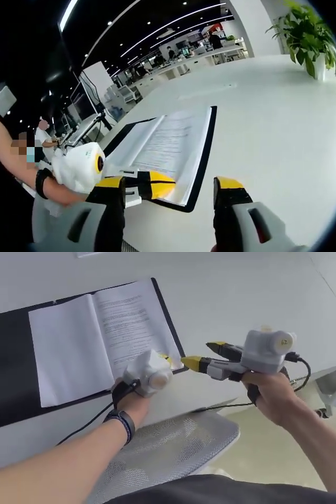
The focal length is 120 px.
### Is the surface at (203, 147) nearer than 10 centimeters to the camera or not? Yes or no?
No

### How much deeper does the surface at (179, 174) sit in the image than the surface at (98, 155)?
It's 7.5 centimeters deeper.

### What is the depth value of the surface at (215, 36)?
That's 316.4 centimeters.

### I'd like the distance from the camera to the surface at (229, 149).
21.2 centimeters from the camera.

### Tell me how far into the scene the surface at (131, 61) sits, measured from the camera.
509.7 centimeters or so.

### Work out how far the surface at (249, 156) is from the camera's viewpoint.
17.6 centimeters.

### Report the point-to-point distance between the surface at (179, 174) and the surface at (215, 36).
roughly 472.2 centimeters

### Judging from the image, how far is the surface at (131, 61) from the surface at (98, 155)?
Estimated: 615.0 centimeters.

